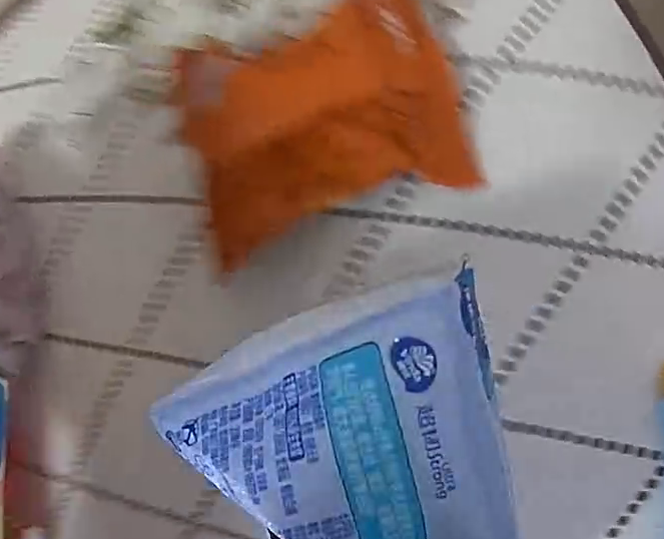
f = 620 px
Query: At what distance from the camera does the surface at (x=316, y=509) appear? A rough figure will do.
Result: 9 centimetres.
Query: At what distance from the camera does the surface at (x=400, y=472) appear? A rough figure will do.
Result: 9 centimetres.
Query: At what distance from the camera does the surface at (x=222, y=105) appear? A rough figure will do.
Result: 16 centimetres.
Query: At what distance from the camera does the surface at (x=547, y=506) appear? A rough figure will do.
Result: 16 centimetres.
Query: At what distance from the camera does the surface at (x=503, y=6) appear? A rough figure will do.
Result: 18 centimetres.
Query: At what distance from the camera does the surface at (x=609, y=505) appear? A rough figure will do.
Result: 15 centimetres.
